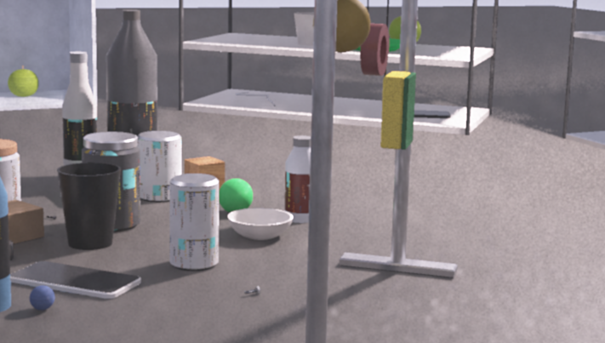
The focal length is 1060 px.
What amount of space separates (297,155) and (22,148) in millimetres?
773

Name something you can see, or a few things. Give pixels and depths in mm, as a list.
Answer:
- phone [76,279]: 1360 mm
- bowl [259,218]: 1640 mm
- ball [42,298]: 1257 mm

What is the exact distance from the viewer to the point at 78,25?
280.7 centimetres

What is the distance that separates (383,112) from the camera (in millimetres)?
1268

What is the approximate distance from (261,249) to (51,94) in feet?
4.891

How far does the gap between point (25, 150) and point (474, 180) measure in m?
0.911

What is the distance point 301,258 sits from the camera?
4.917 feet

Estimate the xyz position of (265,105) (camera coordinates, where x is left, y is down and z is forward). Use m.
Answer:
(0.096, -0.168, 2.709)

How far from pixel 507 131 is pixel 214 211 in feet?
4.153

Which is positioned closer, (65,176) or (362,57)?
(362,57)

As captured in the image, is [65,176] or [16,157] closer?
[65,176]

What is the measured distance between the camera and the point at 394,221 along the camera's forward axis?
4.720ft

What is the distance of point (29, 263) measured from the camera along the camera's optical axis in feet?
4.749

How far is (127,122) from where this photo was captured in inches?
72.20

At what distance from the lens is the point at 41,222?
5.128 ft

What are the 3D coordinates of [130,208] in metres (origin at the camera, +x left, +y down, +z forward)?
(0.260, 0.057, 1.607)

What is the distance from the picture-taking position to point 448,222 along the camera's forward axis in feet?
5.593
